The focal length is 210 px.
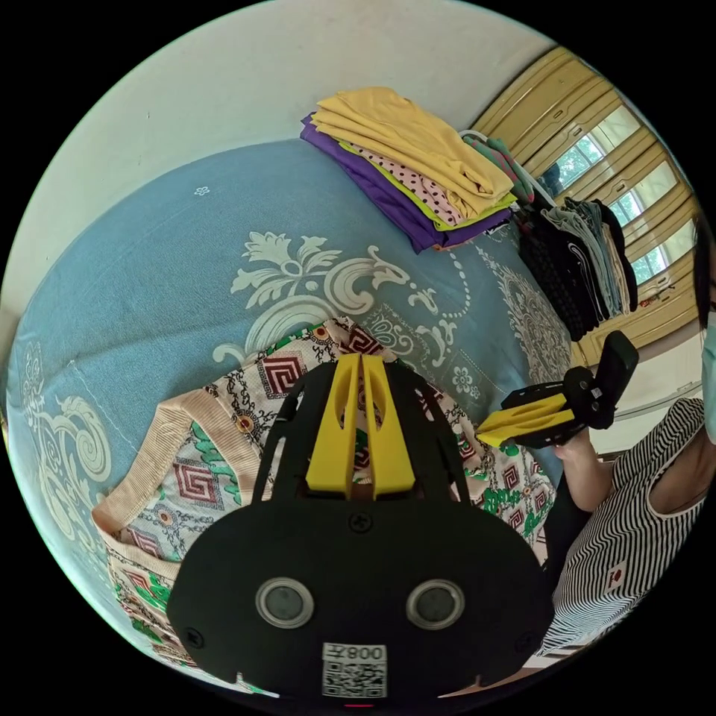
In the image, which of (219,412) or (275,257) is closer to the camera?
(219,412)

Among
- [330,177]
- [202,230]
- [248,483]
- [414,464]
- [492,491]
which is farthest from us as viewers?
[330,177]

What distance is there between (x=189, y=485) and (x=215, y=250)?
0.230 m

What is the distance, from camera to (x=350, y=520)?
4.7 centimetres

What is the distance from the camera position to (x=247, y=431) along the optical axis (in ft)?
0.486

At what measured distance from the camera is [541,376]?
1.117 ft

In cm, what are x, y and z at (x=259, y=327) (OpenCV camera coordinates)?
(-9.1, -3.4, 17.6)

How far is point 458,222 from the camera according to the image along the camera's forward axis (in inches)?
8.91

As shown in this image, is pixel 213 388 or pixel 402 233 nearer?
pixel 213 388

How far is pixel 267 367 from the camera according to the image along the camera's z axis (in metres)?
0.170

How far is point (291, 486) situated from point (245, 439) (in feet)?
0.368

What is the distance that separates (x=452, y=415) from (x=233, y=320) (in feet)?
0.793

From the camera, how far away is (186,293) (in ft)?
0.509

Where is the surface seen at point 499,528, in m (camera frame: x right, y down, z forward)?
(0.041, 0.048, 0.041)

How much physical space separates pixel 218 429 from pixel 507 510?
388mm

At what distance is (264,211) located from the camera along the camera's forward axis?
0.688 ft

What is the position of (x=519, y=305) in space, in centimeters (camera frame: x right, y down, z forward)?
(36.1, -13.2, 38.0)

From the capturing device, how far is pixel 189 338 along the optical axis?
0.149 m

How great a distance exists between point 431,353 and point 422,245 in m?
0.168

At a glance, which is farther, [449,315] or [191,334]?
[449,315]

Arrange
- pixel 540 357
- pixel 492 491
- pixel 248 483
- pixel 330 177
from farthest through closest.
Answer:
pixel 540 357 → pixel 330 177 → pixel 492 491 → pixel 248 483

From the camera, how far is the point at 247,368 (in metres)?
0.162

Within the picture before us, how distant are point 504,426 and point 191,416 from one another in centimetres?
29.0
